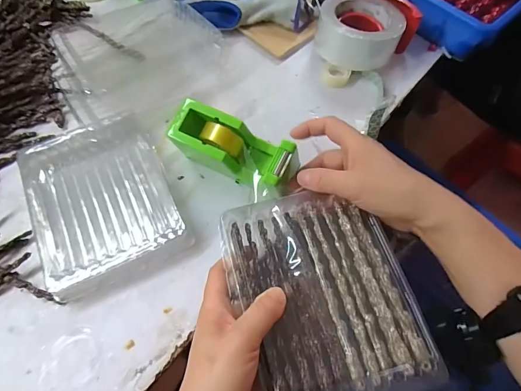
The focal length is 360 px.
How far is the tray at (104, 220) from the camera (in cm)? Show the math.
Endpoints: (68, 132), (124, 279)
Actual size ≈ 17.3 cm
Apparent size = √((124 − 68)² + (279 − 132)²) = 157 px
Distance = focal length × actual size / apparent size = 360 × 17.3 / 157 = 39.7 cm
